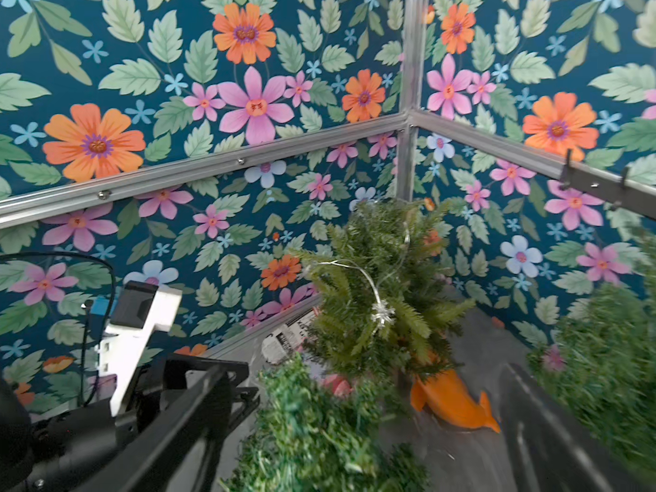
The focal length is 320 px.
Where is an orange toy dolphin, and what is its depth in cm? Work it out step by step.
Pixel: (443, 392)
Edges: (414, 381), (490, 412)
Size in the image = √((490 − 414)² + (412 − 381)²) = 82 px
Actual size ≈ 14.8 cm
Distance from the camera = focal length × actual size / size in the image = 320 × 14.8 / 82 = 57.8 cm
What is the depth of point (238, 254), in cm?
70.0
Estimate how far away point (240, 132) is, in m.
0.597
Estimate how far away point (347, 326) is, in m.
0.417
